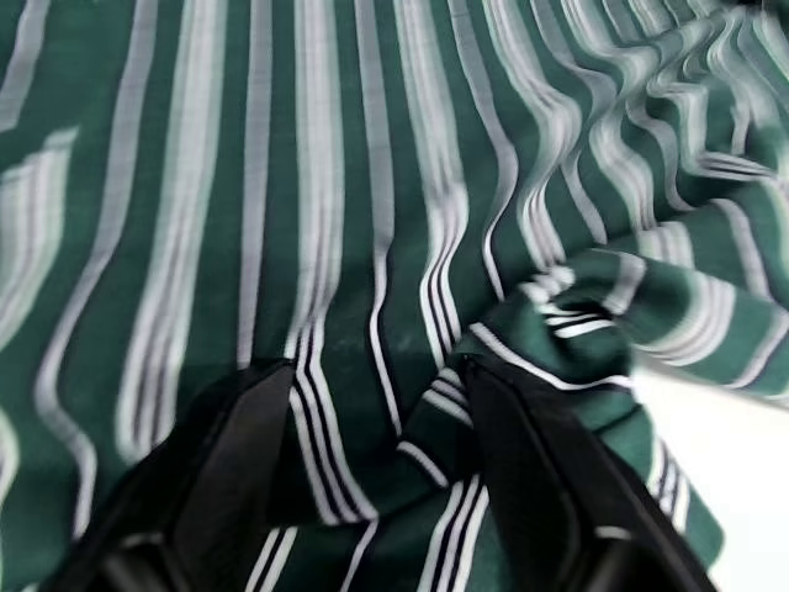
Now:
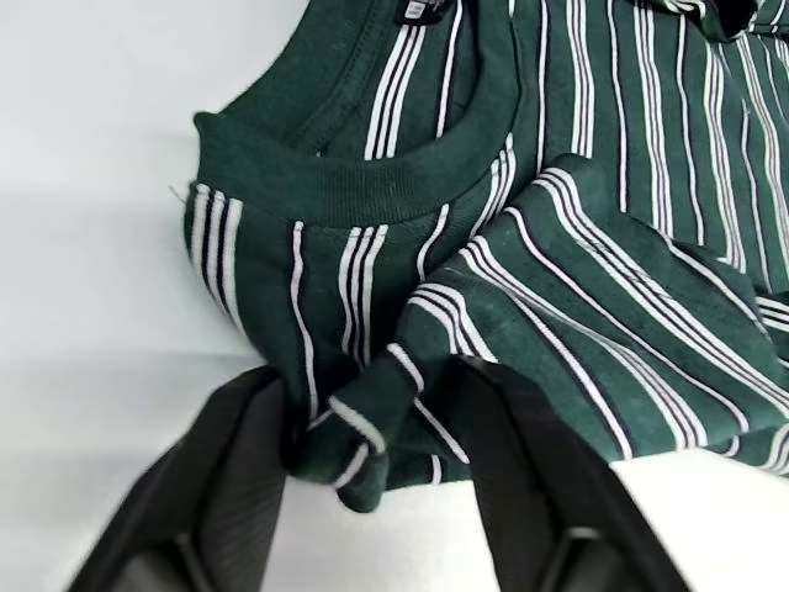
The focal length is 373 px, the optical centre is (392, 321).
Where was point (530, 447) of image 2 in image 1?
on the gripper
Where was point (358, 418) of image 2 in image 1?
moved
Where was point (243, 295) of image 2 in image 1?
moved
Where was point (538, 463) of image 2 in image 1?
on the gripper
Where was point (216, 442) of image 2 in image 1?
on the gripper
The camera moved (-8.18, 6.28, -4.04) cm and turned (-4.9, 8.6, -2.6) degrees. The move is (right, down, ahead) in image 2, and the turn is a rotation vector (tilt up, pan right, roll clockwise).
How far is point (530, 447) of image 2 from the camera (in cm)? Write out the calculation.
In image 1: it moves with the camera, so can't triangulate
Depth by eye ≈ 6.3 cm
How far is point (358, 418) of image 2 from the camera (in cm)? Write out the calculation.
In image 1: it moved, so can't triangulate
Depth by eye ≈ 7.8 cm
